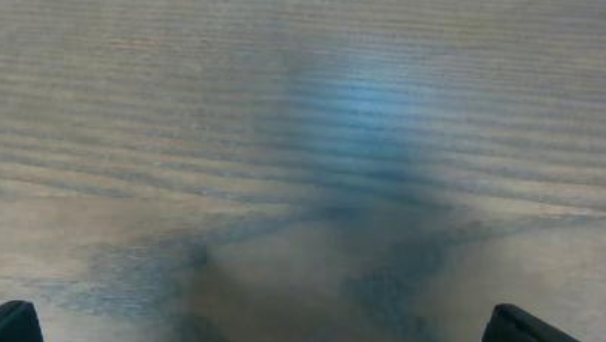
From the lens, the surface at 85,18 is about 22.9 centimetres away.
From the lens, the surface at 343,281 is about 18.9 centimetres away.
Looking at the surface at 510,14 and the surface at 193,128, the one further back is the surface at 510,14.
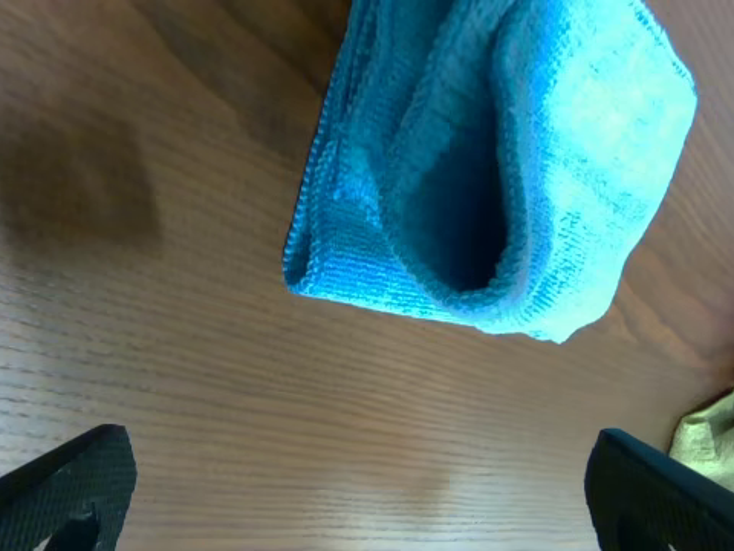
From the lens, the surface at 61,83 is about 11.2 centimetres away.
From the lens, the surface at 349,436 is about 20.2 centimetres away.
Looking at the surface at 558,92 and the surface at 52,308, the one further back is the surface at 558,92.
